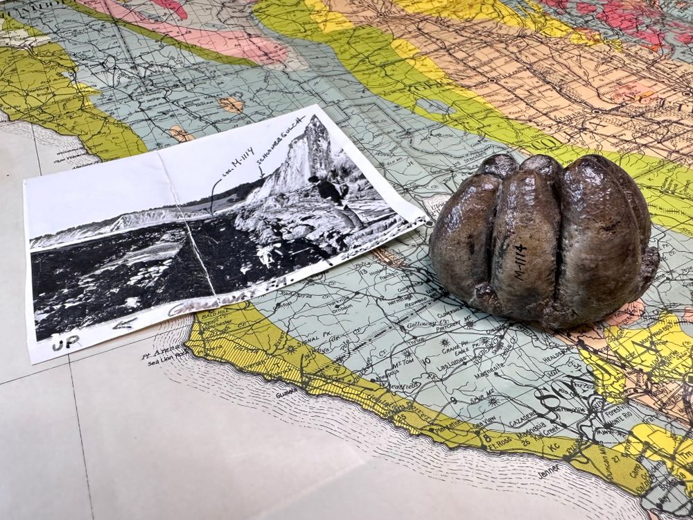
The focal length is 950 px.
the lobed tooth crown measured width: 6 cm
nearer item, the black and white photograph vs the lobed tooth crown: the lobed tooth crown
